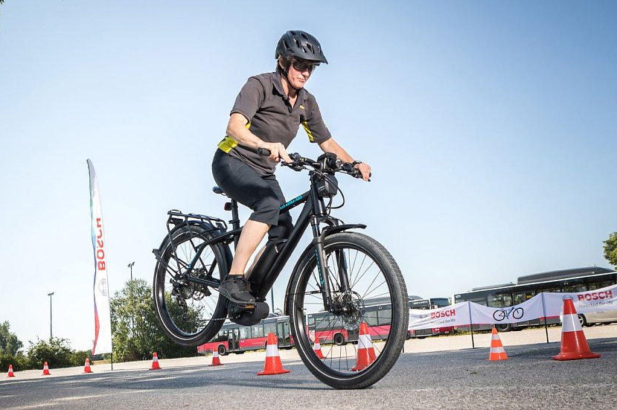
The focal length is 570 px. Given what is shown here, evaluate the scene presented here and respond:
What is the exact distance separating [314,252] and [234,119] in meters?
1.19

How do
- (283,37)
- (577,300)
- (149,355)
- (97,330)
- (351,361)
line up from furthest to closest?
(149,355) → (577,300) → (97,330) → (351,361) → (283,37)

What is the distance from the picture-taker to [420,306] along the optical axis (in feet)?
112

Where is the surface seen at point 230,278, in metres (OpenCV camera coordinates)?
(-0.62, 0.58, 4.51)

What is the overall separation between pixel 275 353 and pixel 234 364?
973 centimetres

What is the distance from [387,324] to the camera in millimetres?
4028

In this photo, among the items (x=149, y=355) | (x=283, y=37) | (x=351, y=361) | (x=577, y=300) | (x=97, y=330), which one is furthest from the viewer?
(x=149, y=355)

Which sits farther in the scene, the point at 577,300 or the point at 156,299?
the point at 577,300

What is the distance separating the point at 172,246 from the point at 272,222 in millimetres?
1400

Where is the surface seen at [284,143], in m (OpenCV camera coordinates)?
(-0.19, -0.50, 4.64)

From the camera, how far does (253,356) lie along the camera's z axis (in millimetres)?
31779

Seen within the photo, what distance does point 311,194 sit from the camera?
440 centimetres

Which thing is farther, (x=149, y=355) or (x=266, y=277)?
(x=149, y=355)

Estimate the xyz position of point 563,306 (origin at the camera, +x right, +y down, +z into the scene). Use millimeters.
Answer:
(3348, 1337, 7463)

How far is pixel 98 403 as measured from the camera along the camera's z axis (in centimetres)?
512

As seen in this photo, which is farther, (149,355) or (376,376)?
(149,355)

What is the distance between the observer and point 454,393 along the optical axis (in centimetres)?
402

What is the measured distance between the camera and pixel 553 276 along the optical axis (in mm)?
29931

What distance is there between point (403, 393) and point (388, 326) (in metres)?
0.62

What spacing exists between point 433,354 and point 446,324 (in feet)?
21.4

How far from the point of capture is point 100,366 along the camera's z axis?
3271cm

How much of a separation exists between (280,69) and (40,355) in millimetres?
43740

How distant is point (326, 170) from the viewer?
4.30 meters
